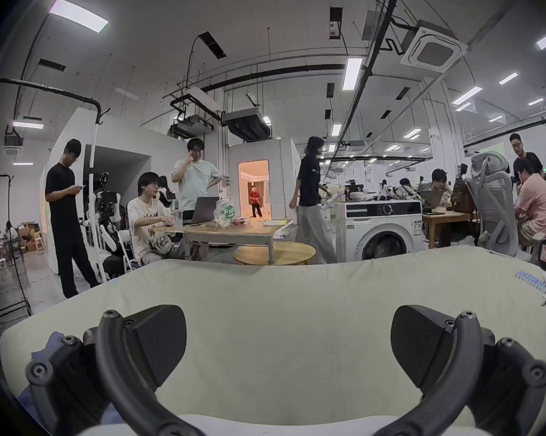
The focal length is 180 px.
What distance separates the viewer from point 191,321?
0.424 meters

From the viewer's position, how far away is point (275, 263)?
138.5 cm

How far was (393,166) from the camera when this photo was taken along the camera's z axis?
6.703m

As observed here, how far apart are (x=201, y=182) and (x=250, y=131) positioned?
12.810 ft

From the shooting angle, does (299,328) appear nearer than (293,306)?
Yes

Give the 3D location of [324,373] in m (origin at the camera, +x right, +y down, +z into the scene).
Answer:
(0.087, 0.282, 0.242)

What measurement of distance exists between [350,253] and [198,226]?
1.059 m

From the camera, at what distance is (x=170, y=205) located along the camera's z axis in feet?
10.886

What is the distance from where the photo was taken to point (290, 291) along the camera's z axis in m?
0.607

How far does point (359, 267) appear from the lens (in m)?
0.755

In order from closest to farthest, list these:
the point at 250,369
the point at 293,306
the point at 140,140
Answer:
the point at 250,369
the point at 293,306
the point at 140,140

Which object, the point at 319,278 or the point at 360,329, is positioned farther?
the point at 319,278

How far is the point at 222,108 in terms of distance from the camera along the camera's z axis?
5.191 m

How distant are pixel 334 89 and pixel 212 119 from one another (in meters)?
4.687

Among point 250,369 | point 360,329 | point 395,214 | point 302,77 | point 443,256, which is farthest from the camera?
point 302,77

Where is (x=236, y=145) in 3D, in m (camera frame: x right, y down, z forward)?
(-1.358, -2.621, 6.268)

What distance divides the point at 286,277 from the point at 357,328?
0.410 metres

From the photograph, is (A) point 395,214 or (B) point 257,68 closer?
(A) point 395,214

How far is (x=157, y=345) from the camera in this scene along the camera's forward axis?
0.062 m

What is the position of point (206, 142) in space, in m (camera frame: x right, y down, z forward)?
(-2.310, -2.583, 5.705)

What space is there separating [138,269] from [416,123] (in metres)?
8.654

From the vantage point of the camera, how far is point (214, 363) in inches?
11.06

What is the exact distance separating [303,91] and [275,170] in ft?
11.166
